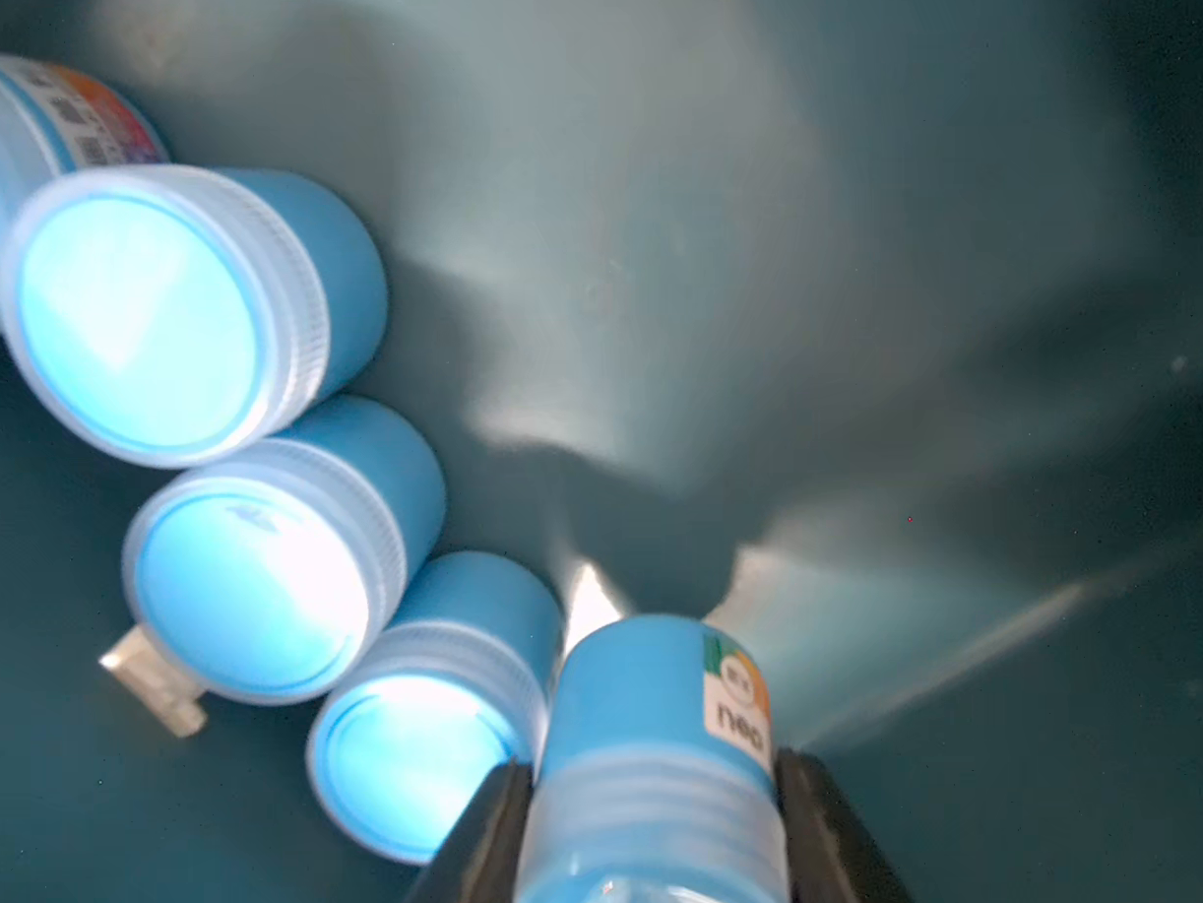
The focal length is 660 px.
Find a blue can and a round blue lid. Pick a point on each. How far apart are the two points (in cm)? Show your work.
Blue can: pixel (656, 878), depth ≈ 7.7 cm
Round blue lid: pixel (137, 324), depth ≈ 9.2 cm
Difference across the image ≈ 9.5 cm
Depth difference = 9.2 - 7.7 = 1.5 cm
Total distance = √(difference across the image² + depth difference²) = √(9.5² + 1.5²) = 9.6 cm
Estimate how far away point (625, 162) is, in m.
0.109
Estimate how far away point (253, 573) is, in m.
0.106
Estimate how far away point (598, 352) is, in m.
0.121
